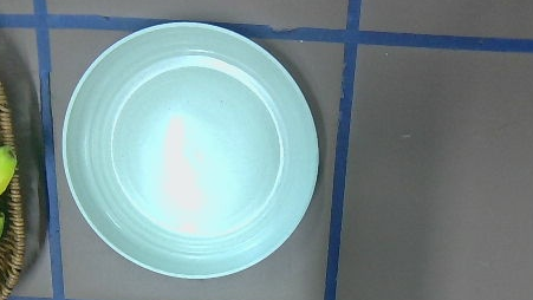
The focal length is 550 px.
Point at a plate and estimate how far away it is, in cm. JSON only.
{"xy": [190, 138], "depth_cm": 44.1}
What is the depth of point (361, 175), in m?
0.455
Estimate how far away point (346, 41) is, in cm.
42.7
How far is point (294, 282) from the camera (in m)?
0.482
